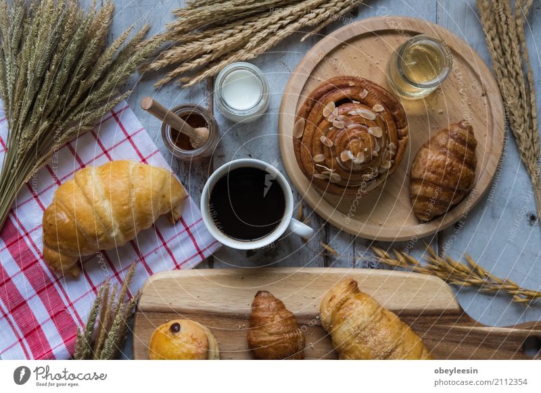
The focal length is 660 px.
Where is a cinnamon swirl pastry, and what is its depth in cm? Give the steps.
Location: (349, 136)
Edges: (324, 190), (374, 83)
Size in pixels = √((374 - 324)² + (190 - 83)²) = 118 px
True size ≈ 11.2 cm
Depth = focal length × true size / size in pixels = 660 × 11.2 / 118 = 62.6 cm
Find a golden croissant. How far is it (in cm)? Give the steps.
Location: (105, 211)
Edges: (43, 243), (173, 175)
Size in pixels = √((173 - 43)² + (243 - 175)²) = 147 px
True size ≈ 14.1 cm
Depth = focal length × true size / size in pixels = 660 × 14.1 / 147 = 63.3 cm
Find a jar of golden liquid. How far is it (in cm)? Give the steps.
Location: (420, 66)
Edges: (395, 89), (444, 42)
Size in pixels = √((444 - 395)² + (89 - 42)²) = 68 px
True size ≈ 6.7 cm
Depth = focal length × true size / size in pixels = 660 × 6.7 / 68 = 65.0 cm
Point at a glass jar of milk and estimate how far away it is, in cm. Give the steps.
Location: (241, 92)
Edges: (234, 63), (248, 122)
Size in pixels = √((248 - 234)² + (122 - 63)²) = 61 px
True size ≈ 6.1 cm
Depth = focal length × true size / size in pixels = 660 × 6.1 / 61 = 66.0 cm
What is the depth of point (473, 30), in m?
0.680
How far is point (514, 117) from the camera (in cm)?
66.3
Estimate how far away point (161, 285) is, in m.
0.652
